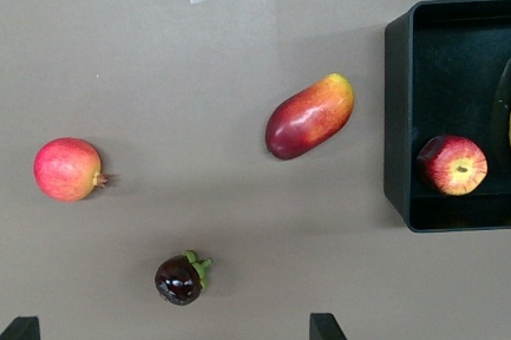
Suppose the dark mangosteen at pixel (x=179, y=279) is moved to where the red-yellow mango at pixel (x=310, y=115) now sits. Which way does it go in the image, right or left?
right
To line the dark mangosteen at pixel (x=179, y=279) up horizontally with the red-yellow mango at pixel (x=310, y=115) in the image, which way should it slide, right or left?
right
Dragging the box at pixel (x=400, y=124) to the right in the image: away from the centre or toward the centre?
away from the centre
